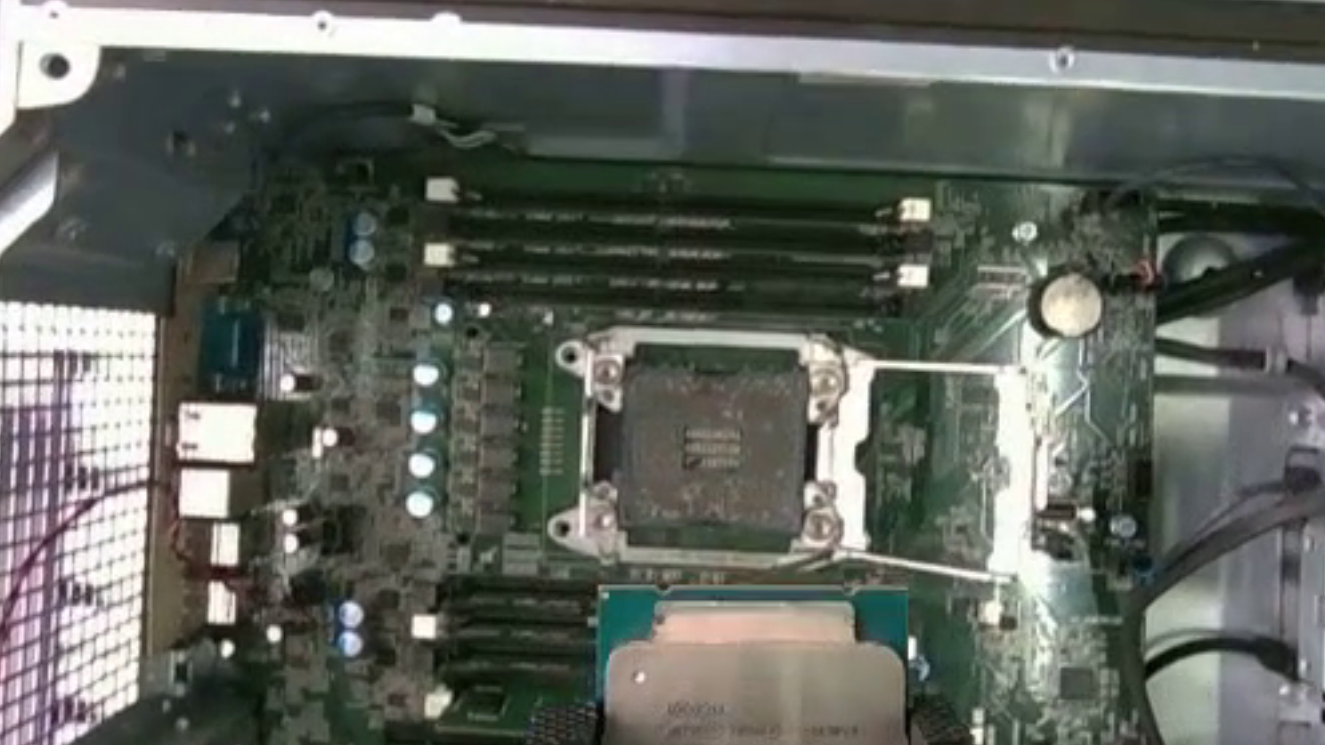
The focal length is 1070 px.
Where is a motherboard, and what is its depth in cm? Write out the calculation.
Position in the image: (543, 383)
Edges: (265, 500), (1147, 500)
Span in the image = 1147 - 265 = 882 px
Real span ~ 28.5 cm
Distance from the camera = focal length * real span / span in the image = 1070 * 28.5 / 882 = 34.6 cm
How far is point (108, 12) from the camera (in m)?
0.196
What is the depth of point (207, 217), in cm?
28.9
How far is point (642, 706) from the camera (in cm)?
15.1
